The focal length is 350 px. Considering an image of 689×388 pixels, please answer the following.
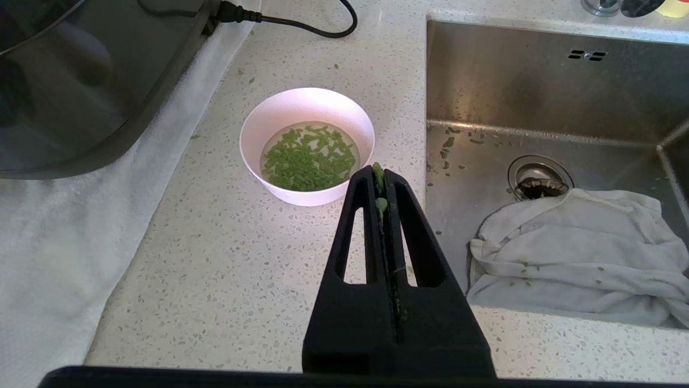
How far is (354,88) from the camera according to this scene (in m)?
0.403

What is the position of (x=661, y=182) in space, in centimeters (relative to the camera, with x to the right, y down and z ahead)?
(46.0, -1.8, 50.0)

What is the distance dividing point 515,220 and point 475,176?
9.0cm

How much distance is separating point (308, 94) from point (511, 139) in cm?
35.9

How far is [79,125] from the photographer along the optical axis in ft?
0.748

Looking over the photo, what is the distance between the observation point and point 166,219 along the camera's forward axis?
32.1 cm

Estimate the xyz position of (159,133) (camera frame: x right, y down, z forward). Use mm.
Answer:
(-197, -64, 361)

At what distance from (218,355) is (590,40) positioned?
54.0 cm

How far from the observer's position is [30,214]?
12.12 inches

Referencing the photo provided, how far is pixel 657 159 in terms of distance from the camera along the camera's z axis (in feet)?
1.710

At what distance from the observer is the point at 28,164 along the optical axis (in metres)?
0.217

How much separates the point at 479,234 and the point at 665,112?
338 mm

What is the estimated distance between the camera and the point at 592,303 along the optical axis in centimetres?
38.8

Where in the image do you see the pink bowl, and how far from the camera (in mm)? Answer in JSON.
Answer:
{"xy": [307, 145], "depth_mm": 335}

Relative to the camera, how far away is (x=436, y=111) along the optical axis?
1.748 feet

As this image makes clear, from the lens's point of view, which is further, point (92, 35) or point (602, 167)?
point (602, 167)

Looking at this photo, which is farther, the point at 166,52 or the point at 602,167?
the point at 602,167
